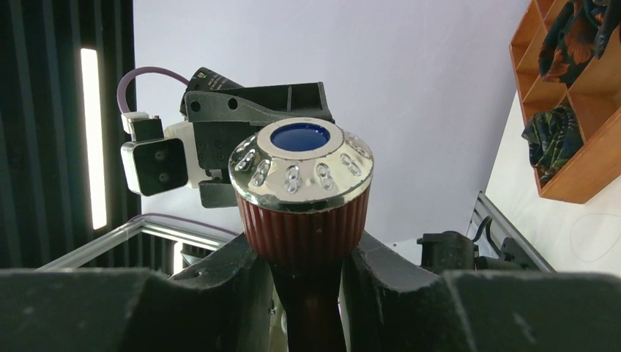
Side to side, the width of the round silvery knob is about 0.034 metres.
